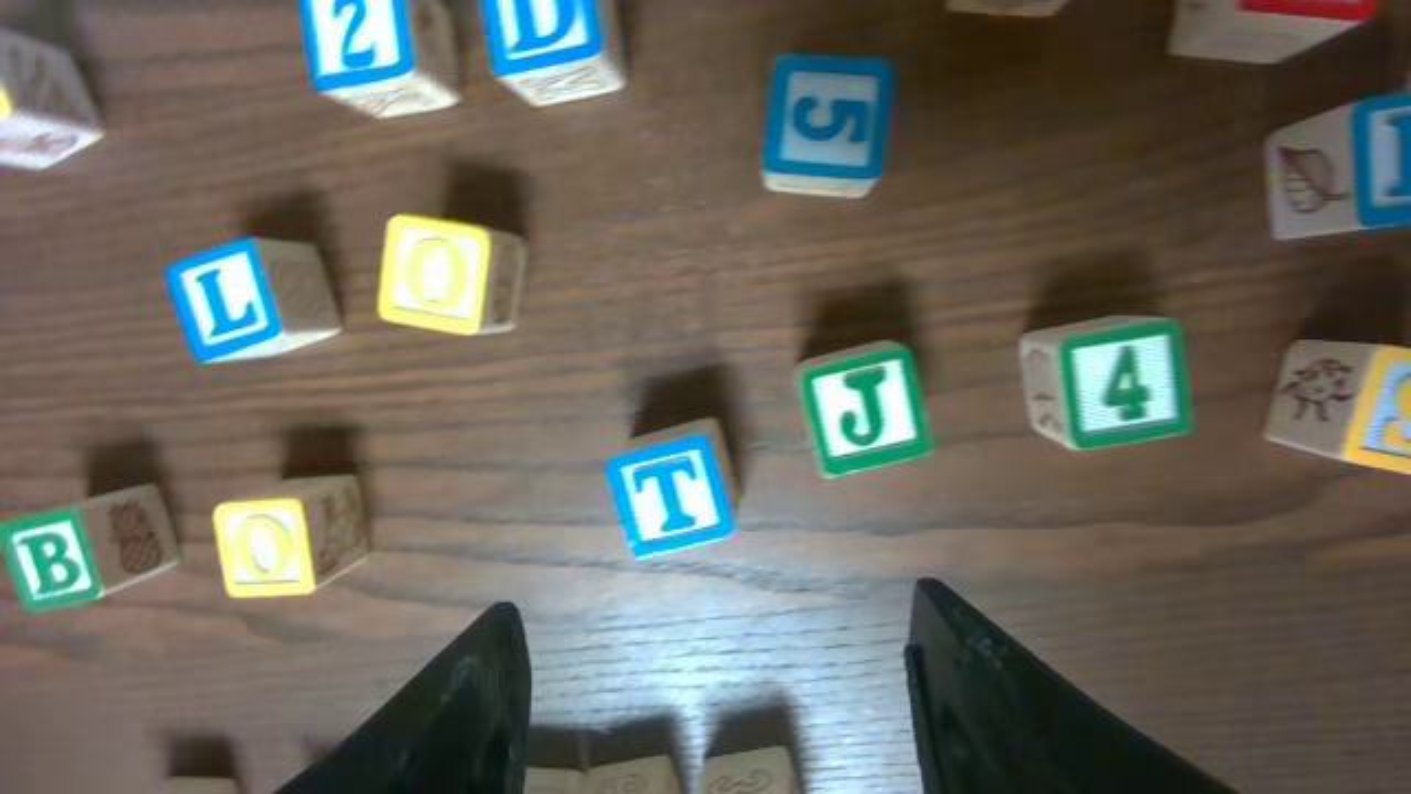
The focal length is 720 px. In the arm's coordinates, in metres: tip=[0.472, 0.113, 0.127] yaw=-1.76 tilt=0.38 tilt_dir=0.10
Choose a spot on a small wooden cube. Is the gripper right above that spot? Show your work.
Small wooden cube: at (292, 530)
Spot straight below the gripper: (748, 477)
Gap right in the image ~ -0.136 m
Gap up in the image ~ -0.015 m
Image right, in the arm's axes = (cos(yaw), sin(yaw)) = (cos(-1.76), sin(-1.76)) = (-0.188, -0.982)
Image up, in the arm's axes = (-sin(yaw), cos(yaw)) = (0.982, -0.188)
Move = gap right * image right + gap up * image up = -0.136 * (-0.188, -0.982) + (-0.015) * (0.982, -0.188) = (0.011, 0.136) m
Goal = tip + move = (0.472, 0.113) + (0.011, 0.136) = (0.483, 0.249) m
Distance to move = sqrt(0.011**2 + 0.136**2) = 0.136 m
Lined up (within 0.02 m)? 0.136 >= 0.02, so no
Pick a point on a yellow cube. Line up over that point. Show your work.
Yellow cube: at (453, 263)
Spot straight below the gripper: (748, 477)
Gap right in the image ~ -0.081 m
Gap up in the image ~ 0.064 m
Image right, in the arm's axes = (cos(yaw), sin(yaw)) = (cos(-1.76), sin(-1.76)) = (-0.188, -0.982)
Image up, in the arm's axes = (-sin(yaw), cos(yaw)) = (0.982, -0.188)
Move = gap right * image right + gap up * image up = -0.081 * (-0.188, -0.982) + 0.064 * (0.982, -0.188) = (0.078, 0.068) m
Goal = tip + move = (0.472, 0.113) + (0.078, 0.068) = (0.550, 0.181) m
Distance to move = sqrt(0.078**2 + 0.068**2) = 0.103 m
Lined up before moving (within 0.02 m)? 0.103 >= 0.02, so no
